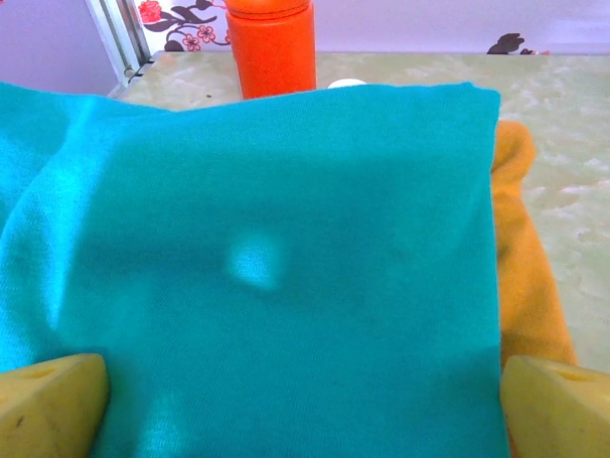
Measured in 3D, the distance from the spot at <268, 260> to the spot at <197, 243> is 2 cm.
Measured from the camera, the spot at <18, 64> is 32 cm away.
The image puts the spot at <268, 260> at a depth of 10 cm.
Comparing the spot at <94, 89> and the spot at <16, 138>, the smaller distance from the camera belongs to the spot at <16, 138>.
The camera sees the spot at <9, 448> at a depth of 6 cm.
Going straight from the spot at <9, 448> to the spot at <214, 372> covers 4 cm.
